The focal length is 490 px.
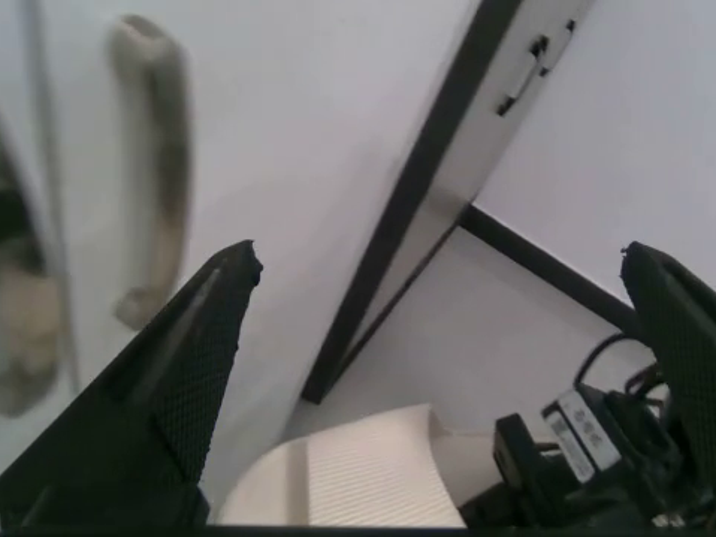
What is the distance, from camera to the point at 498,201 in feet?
4.33

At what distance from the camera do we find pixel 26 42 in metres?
0.14

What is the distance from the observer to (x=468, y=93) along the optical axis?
50.4 cm

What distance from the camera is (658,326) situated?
0.10 metres

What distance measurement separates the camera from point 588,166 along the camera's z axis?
3.794 feet

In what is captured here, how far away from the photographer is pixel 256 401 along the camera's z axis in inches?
17.63

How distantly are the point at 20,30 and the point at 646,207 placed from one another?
128.1 cm

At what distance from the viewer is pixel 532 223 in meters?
1.30

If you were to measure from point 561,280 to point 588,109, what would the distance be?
462 mm

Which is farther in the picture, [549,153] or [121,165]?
[549,153]

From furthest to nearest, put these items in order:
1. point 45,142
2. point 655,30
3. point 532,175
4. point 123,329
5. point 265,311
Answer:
point 532,175, point 655,30, point 265,311, point 123,329, point 45,142

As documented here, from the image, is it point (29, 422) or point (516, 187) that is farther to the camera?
point (516, 187)

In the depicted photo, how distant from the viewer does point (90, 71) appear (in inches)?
6.49

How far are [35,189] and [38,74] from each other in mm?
35

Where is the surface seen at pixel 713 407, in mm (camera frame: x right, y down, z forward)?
(66, 26, 83)

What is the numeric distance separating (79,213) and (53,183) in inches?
0.63

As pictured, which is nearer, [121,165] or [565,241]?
[121,165]

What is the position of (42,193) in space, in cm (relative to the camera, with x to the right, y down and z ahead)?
(-10.1, -2.4, 16.4)

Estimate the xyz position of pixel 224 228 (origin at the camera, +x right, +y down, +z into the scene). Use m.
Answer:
(-0.072, -0.022, 0.271)

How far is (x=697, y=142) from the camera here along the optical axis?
39.92 inches

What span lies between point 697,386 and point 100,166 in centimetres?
19.4

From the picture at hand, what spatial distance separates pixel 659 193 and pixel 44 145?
126.4cm

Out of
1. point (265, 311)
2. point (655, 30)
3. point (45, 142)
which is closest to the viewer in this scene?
point (45, 142)
